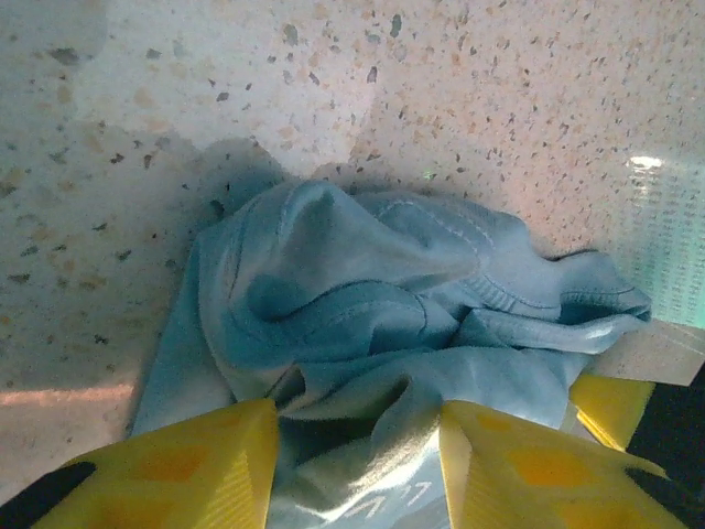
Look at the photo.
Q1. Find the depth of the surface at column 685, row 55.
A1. 18.1 centimeters, roughly.

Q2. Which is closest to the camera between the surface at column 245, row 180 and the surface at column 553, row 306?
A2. Pretty sure it's the surface at column 245, row 180.

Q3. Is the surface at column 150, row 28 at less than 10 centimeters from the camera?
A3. Yes

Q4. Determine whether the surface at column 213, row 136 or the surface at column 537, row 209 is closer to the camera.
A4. Going with the surface at column 213, row 136.

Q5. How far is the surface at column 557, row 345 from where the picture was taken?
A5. 18.0 centimeters, roughly.

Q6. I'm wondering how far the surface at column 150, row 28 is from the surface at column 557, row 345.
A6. Approximately 17.9 centimeters.

